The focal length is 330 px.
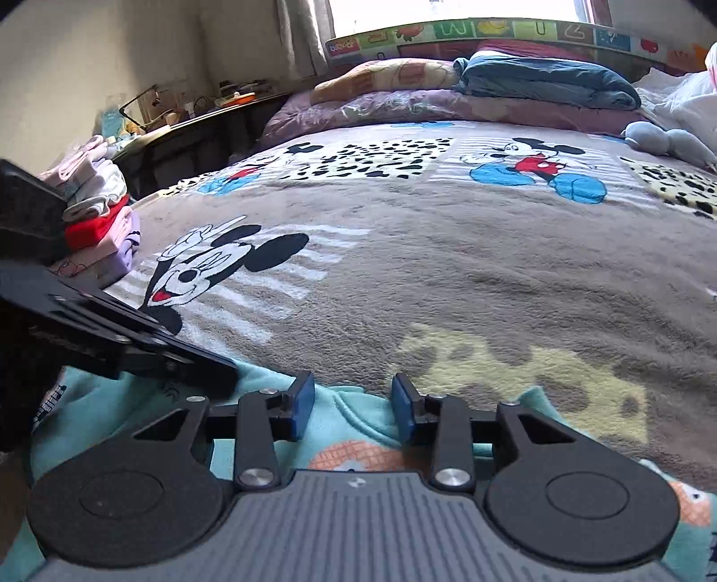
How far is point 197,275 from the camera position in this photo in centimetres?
30.4

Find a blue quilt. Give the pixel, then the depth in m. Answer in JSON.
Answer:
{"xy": [546, 82], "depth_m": 0.677}

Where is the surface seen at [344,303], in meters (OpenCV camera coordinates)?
(-0.007, 0.001, 0.220)

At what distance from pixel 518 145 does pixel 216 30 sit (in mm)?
2019

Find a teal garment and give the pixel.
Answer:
(107, 411)

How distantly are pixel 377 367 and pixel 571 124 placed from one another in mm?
906

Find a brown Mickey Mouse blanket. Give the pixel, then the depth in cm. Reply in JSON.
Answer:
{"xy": [448, 260], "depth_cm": 23.7}

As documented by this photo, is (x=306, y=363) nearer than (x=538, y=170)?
Yes

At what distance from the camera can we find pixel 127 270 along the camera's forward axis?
1.189ft

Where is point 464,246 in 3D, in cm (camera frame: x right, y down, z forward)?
(8.5, -4.3, 24.8)

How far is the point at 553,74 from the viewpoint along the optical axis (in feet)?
2.156

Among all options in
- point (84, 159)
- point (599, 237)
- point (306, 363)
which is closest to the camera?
point (306, 363)

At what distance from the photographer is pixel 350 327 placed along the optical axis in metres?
0.201

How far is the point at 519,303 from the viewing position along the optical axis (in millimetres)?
186

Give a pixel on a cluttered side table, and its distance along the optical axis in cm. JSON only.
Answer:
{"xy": [192, 121], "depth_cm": 113.5}

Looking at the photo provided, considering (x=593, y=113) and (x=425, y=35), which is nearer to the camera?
(x=593, y=113)

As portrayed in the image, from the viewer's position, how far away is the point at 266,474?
0.058 m

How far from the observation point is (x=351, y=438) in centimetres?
12.2

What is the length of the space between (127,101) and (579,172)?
1982 mm

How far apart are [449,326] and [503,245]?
10.2cm

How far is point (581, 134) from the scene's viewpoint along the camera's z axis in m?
0.604
